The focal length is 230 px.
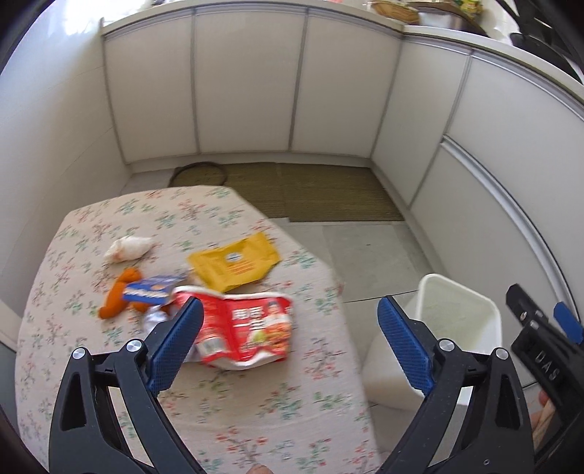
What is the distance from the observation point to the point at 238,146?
2.940 feet

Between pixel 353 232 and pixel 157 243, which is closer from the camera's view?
pixel 157 243

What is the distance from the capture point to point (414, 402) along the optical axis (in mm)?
267

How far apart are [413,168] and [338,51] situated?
0.533 m

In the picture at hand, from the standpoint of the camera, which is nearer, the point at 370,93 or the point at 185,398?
the point at 185,398

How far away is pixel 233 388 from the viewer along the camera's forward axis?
8.31 inches

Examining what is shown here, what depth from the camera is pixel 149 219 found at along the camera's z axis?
354mm

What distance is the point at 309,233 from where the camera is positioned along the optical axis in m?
0.752

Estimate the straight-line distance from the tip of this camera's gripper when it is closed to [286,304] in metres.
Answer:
0.146

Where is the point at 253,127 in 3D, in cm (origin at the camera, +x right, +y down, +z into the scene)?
(-15.9, -45.4, 83.8)

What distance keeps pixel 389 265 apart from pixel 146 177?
1.113m

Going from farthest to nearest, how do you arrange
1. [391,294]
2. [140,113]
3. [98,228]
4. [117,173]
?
[117,173], [140,113], [391,294], [98,228]

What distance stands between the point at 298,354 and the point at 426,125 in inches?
30.61

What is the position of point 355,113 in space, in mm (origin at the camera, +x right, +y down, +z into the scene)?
(275, -536, 835)

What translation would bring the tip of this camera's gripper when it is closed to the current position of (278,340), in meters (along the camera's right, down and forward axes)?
(-0.014, 0.076, 0.097)

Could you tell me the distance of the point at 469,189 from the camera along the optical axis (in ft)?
1.535

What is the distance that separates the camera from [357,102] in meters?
0.792

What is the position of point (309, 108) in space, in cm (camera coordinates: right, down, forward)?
(7.3, -52.4, 80.4)

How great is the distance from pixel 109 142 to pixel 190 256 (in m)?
0.857

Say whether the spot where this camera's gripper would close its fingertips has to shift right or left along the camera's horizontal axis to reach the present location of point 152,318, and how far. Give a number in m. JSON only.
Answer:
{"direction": "left", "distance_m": 0.140}

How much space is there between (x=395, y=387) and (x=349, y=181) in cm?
88.2

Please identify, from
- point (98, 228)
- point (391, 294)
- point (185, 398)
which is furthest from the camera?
point (391, 294)

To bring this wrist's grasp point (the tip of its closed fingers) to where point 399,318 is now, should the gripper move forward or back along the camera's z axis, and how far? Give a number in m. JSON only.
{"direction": "back", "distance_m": 0.042}

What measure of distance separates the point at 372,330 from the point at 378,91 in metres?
0.905

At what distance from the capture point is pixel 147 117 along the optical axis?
2.272ft

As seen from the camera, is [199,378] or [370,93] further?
[370,93]

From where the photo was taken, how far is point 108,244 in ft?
1.004
